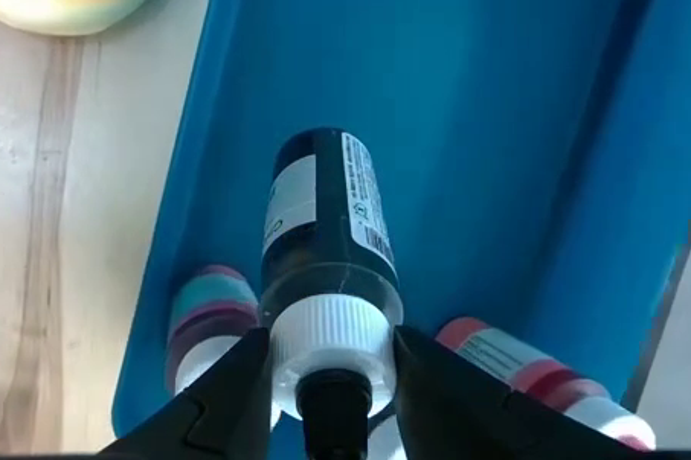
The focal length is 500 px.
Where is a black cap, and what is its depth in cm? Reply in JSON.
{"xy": [333, 389], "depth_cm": 9.4}
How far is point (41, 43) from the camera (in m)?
0.184
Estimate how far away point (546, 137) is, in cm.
23.4
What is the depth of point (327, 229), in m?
0.121
